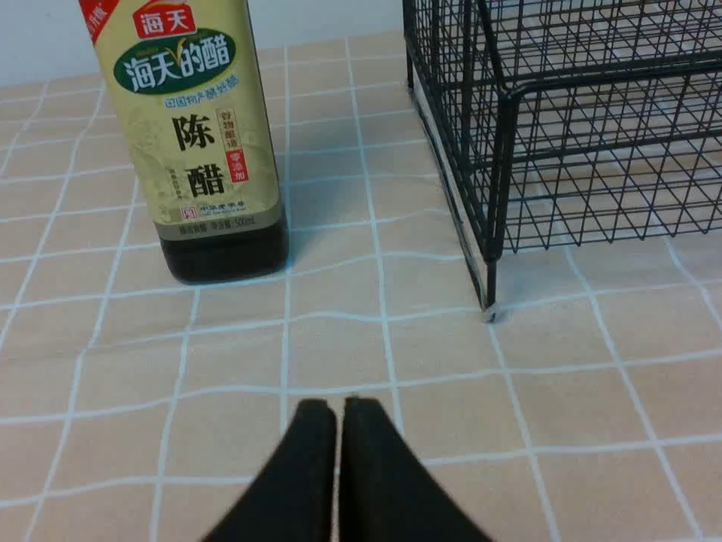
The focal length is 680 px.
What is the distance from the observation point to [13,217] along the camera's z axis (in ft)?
1.318

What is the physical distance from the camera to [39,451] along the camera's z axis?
0.274m

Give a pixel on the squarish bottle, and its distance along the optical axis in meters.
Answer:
[193, 142], 0.298 meters

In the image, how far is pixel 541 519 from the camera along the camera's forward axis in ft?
0.804

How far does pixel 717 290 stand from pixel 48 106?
0.461 metres

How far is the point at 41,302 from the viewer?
343 mm

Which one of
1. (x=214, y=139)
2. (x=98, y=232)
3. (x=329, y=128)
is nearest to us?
(x=214, y=139)

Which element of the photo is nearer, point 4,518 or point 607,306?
point 4,518

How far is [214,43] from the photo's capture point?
0.896ft

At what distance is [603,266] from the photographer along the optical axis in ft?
1.133

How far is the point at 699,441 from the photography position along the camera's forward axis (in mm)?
268

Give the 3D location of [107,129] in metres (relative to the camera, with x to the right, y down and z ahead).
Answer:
(-0.181, -0.101, 0.478)

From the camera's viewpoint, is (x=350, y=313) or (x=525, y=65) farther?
(x=525, y=65)

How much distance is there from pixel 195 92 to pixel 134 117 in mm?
30

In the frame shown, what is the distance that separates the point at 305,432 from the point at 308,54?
49.7 centimetres

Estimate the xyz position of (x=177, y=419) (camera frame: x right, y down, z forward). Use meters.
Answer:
(-0.078, 0.063, 0.284)

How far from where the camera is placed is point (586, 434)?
27.2cm

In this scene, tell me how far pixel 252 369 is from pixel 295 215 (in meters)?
0.117
